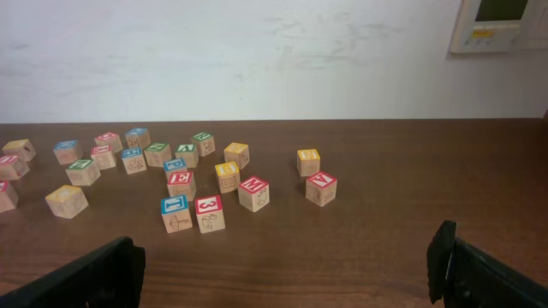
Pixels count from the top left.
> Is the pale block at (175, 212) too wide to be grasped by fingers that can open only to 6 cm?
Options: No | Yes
No
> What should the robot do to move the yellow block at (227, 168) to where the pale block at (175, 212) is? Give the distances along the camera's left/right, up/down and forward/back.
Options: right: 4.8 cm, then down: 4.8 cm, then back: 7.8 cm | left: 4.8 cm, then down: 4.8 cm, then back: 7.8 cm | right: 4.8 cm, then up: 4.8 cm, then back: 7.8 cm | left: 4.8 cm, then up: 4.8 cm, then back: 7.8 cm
left: 4.8 cm, then down: 4.8 cm, then back: 7.8 cm
